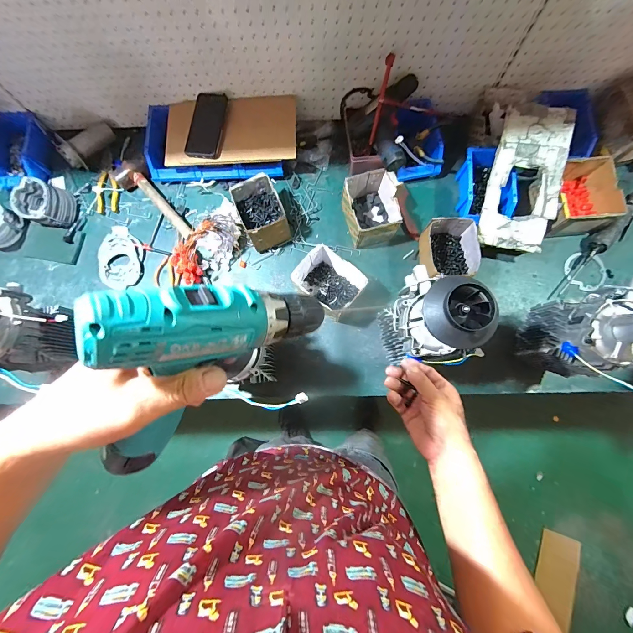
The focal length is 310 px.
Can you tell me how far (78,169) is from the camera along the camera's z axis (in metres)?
0.84

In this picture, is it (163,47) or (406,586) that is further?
(163,47)

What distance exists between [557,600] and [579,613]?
0.10 m

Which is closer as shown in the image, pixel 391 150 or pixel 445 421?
pixel 445 421

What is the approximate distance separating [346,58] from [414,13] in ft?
0.50

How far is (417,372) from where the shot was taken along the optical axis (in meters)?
0.45

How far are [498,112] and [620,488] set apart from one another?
60.67 inches

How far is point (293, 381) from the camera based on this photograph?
0.75m

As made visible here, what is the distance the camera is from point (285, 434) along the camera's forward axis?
1308 millimetres

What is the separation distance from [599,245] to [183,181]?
41.41 inches

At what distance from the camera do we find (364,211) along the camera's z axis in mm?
799

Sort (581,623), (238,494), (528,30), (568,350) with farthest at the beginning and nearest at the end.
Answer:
1. (581,623)
2. (528,30)
3. (568,350)
4. (238,494)

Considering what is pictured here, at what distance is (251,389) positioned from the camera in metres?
0.73

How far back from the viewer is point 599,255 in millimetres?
763

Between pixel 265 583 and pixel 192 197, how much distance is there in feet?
2.80

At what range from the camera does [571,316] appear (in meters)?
0.56

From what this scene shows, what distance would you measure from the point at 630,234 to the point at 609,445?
997 mm

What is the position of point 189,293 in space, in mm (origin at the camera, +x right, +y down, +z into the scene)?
(-87, -16, 212)

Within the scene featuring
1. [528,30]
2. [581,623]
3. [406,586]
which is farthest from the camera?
[581,623]

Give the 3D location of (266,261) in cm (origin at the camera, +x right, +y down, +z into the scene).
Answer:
(-12.8, -14.2, 78.9)

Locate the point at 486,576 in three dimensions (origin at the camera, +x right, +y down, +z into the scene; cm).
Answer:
(17.8, 27.2, 32.4)

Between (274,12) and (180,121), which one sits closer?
(274,12)

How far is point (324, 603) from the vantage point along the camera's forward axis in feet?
0.62
